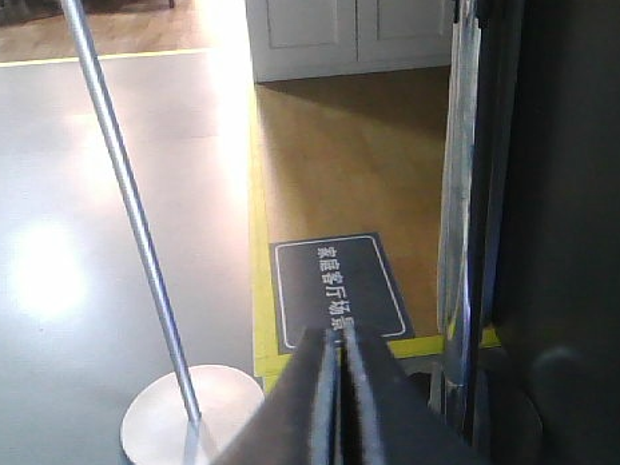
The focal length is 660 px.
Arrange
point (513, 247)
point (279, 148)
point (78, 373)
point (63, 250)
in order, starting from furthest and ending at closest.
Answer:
point (279, 148)
point (63, 250)
point (78, 373)
point (513, 247)

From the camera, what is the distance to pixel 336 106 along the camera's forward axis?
2712 mm

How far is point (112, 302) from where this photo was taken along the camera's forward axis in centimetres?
165.2

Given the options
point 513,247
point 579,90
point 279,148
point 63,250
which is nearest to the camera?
point 579,90

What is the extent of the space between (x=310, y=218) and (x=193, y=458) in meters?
0.926

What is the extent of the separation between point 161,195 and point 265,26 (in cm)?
115.0

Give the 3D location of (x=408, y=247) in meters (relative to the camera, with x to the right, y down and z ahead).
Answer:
(0.272, 0.042, 1.817)

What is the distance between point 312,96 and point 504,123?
1.859 m

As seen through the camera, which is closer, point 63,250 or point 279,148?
point 63,250

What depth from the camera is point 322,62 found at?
3.035 meters

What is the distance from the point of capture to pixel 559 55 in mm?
886

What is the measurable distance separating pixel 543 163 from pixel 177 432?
0.805 meters

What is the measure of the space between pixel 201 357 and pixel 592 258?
2.957ft

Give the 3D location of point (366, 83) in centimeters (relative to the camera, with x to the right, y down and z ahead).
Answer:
(25.3, -66.6, 290.6)

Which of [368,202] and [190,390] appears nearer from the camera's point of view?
[190,390]

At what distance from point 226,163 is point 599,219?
163.8 centimetres

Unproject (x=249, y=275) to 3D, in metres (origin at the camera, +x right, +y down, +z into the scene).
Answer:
(-0.159, 0.113, 1.745)

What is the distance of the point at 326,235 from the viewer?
6.224 ft

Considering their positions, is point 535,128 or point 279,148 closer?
point 535,128

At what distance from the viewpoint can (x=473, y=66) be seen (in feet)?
3.080

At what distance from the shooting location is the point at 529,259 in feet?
3.522

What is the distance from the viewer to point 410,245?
1.829m

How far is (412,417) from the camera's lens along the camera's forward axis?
0.085m
